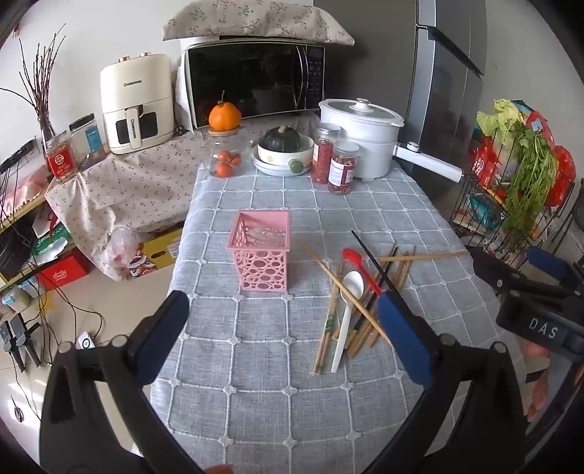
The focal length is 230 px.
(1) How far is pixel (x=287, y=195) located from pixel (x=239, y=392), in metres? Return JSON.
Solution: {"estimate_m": 0.405}
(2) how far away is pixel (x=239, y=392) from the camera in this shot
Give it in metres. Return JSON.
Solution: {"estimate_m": 0.212}
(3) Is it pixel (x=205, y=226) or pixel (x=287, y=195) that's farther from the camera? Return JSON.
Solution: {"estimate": "pixel (x=287, y=195)"}
